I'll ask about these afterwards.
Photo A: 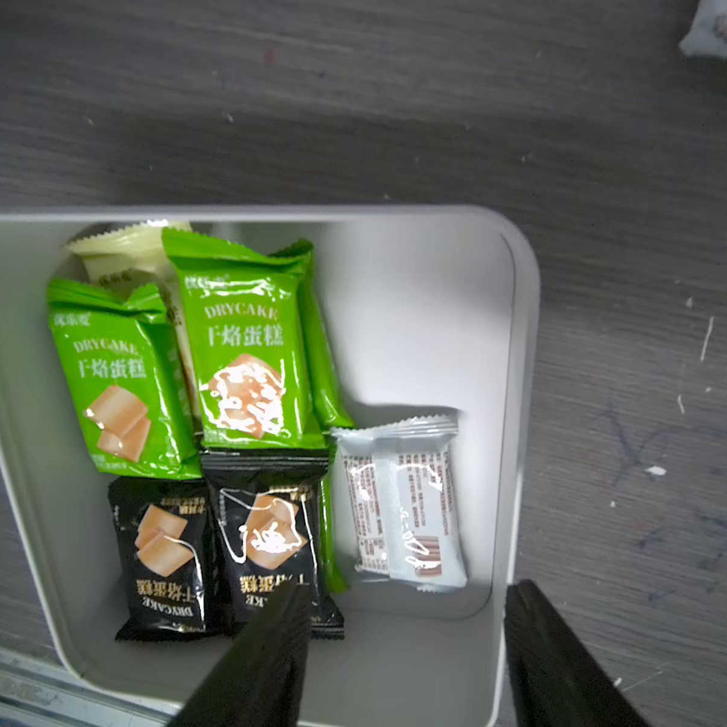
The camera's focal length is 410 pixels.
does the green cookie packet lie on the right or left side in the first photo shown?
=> Left
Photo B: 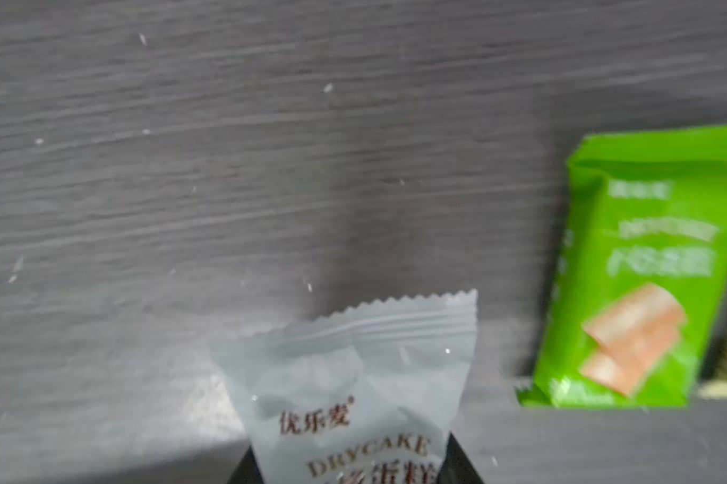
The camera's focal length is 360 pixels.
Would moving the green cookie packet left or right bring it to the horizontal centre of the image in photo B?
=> Left
